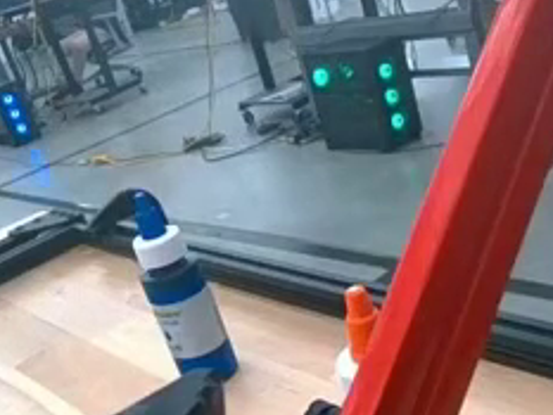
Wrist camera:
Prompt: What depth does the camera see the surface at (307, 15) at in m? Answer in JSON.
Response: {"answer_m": 3.68}

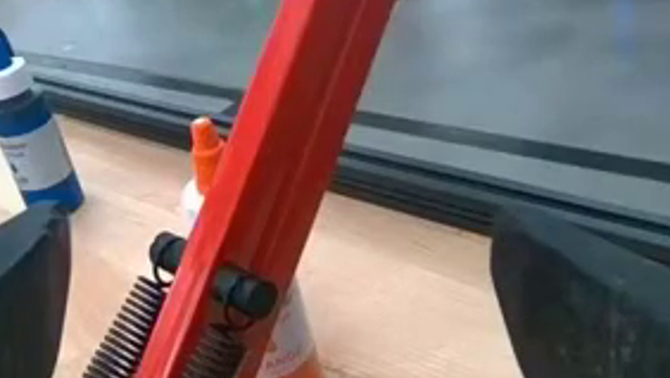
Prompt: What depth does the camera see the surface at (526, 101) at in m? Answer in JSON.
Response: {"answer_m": 2.19}

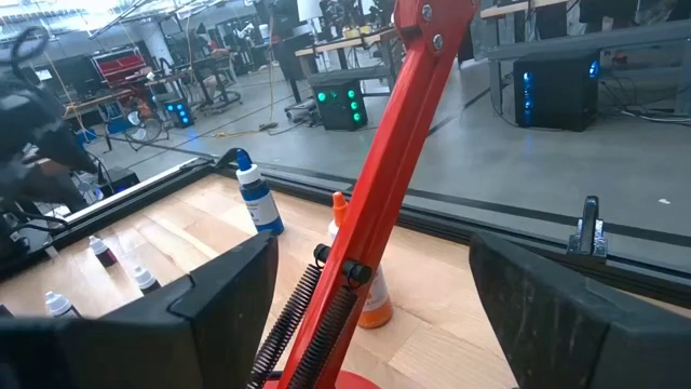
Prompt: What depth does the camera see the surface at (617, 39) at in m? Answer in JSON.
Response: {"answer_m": 2.23}

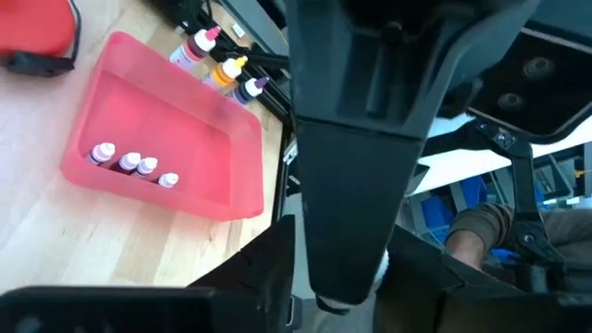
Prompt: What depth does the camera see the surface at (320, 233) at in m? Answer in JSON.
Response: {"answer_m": 0.07}

